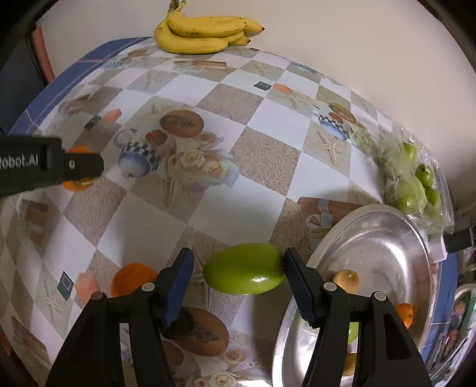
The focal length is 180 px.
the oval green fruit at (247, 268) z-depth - 108 mm
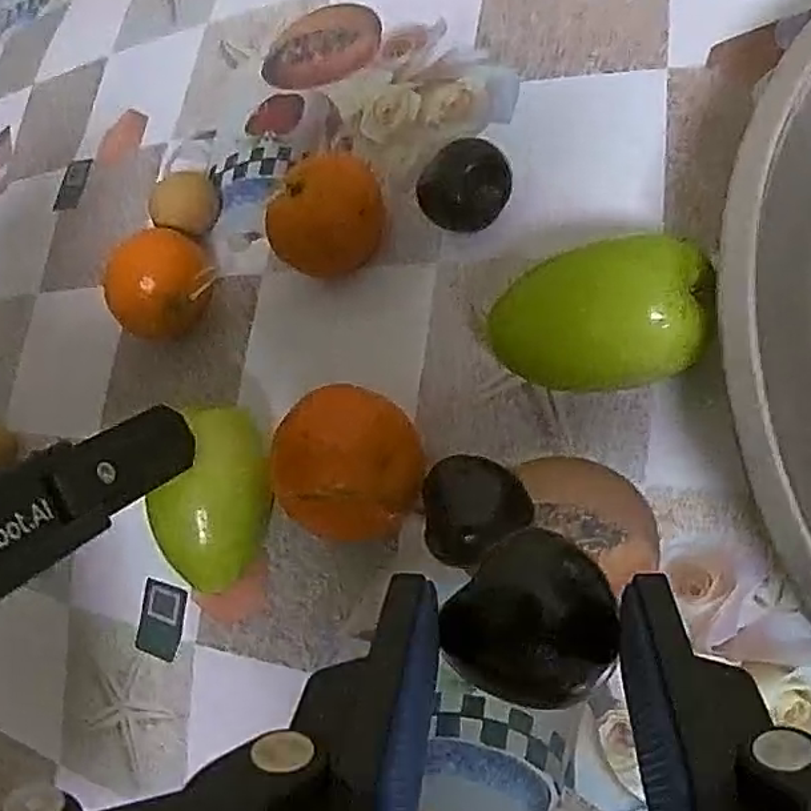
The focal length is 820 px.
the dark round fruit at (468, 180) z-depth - 221 mm
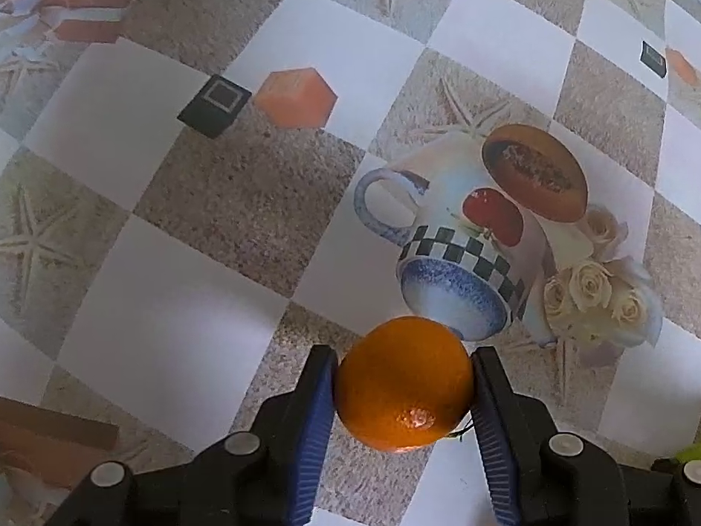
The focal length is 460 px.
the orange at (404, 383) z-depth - 102 mm
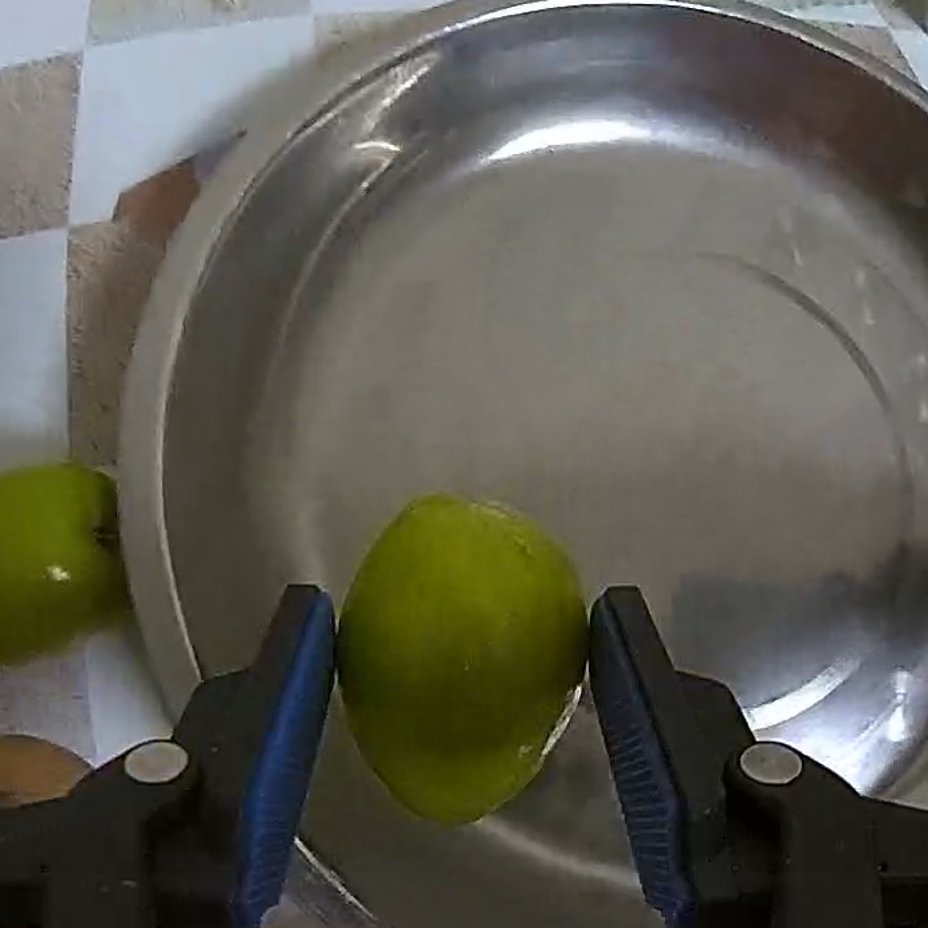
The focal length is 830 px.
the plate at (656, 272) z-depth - 196 mm
